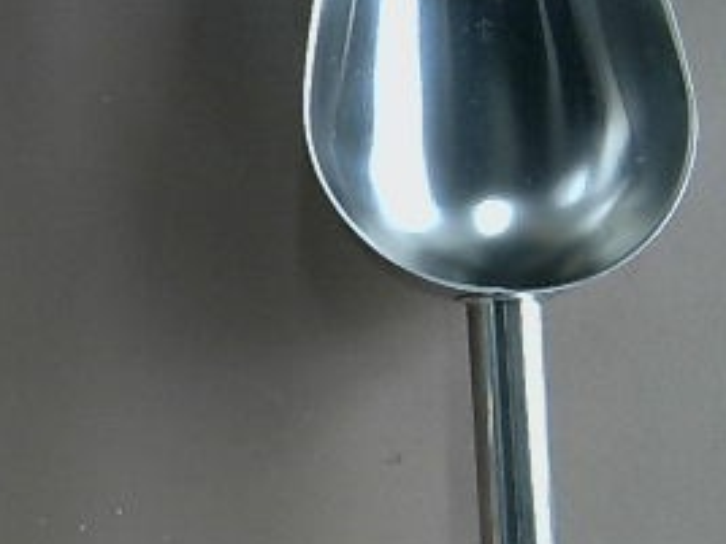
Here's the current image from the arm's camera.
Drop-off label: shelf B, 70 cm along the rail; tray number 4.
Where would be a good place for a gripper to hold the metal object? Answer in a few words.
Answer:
By its straight handle
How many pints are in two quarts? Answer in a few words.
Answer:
Four pints
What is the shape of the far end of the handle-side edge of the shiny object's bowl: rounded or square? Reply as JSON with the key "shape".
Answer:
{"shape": "rounded"}
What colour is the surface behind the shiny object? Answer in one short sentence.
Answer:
The surface is grey.
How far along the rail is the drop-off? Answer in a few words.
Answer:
70 cm
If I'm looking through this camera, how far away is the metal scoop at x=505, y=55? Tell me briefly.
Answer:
I'd estimate 34.1 centimeters.
